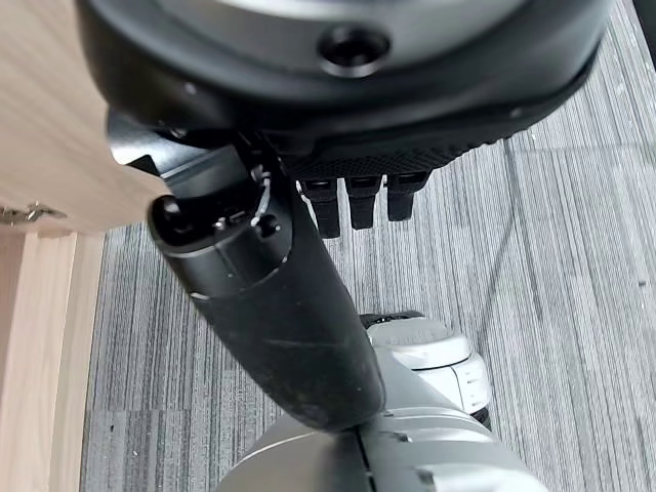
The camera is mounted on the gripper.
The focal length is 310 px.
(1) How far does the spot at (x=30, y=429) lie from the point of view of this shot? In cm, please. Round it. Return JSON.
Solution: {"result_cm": 51}
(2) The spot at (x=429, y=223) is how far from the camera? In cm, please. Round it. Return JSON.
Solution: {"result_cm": 62}
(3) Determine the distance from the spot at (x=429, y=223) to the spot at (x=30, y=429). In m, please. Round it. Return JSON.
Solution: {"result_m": 0.81}
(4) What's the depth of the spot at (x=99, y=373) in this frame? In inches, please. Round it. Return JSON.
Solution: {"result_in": 24}
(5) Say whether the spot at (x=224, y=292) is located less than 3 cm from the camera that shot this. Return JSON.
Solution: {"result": false}
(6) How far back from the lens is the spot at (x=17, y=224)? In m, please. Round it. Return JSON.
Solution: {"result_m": 0.53}
